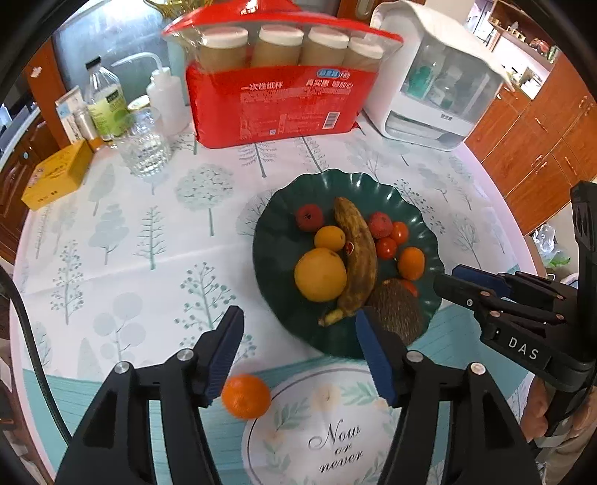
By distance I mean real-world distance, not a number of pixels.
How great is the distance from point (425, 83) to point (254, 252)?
467 mm

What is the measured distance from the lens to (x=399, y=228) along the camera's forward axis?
27.5 centimetres

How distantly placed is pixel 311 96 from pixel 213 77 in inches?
5.75

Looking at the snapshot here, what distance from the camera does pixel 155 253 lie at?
243 mm

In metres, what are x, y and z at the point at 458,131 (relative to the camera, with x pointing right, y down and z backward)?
(0.344, -0.258, -0.349)

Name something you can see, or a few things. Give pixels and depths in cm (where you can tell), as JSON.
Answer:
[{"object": "glass", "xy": [143, 149]}, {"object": "yellow box", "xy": [55, 175]}, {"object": "white appliance", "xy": [432, 85], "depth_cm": 29.8}, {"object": "brown banana", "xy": [356, 261], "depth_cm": 23.4}, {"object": "loose mandarin", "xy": [246, 396], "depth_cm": 16.7}, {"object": "brown kiwi", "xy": [397, 309], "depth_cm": 19.1}]

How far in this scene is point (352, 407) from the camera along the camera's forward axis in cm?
20.4

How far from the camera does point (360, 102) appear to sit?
1.024ft

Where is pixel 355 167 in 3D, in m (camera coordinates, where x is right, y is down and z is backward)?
(0.094, -0.138, -0.347)

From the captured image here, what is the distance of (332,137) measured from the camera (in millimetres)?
375

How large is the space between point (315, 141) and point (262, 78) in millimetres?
161

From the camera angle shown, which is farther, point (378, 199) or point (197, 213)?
point (378, 199)

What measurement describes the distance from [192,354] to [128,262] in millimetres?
235

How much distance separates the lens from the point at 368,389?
215 mm

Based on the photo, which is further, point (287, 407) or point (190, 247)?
point (190, 247)

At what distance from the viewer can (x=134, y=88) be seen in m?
0.265

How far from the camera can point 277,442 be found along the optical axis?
0.585 ft

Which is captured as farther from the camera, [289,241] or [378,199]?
[378,199]
